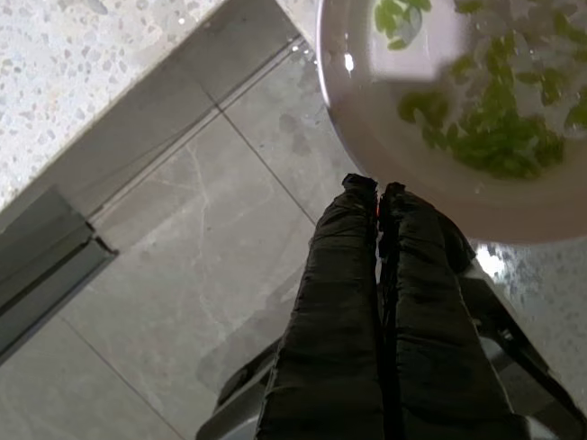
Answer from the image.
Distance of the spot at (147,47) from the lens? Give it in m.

0.223 m

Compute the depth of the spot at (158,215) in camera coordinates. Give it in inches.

50.8 in

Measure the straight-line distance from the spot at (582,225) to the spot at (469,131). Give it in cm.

4.8 cm

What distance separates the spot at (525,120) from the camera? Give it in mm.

196 mm

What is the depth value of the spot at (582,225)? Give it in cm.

18.3 cm

